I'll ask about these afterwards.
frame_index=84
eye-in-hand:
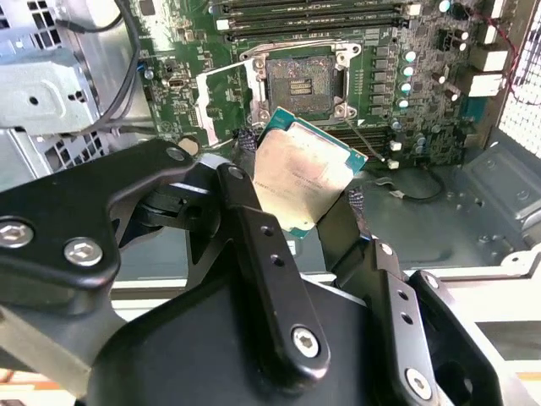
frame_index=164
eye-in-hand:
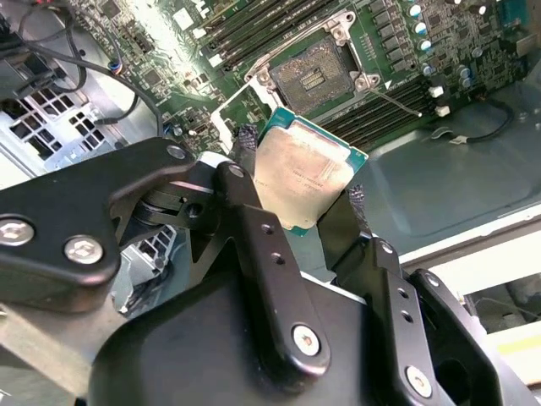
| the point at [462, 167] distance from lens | 25.5 cm |
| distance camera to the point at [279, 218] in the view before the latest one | 15.7 cm |
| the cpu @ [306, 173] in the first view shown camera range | 14.3 cm |
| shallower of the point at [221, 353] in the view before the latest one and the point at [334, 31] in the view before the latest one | the point at [221, 353] in the view before the latest one |
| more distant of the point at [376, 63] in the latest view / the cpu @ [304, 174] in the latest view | the point at [376, 63] in the latest view |
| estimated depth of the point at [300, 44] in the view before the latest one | 27.7 cm |
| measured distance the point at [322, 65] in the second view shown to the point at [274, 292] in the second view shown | 25.7 cm |
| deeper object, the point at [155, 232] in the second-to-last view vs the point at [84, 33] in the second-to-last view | the point at [84, 33] in the second-to-last view |
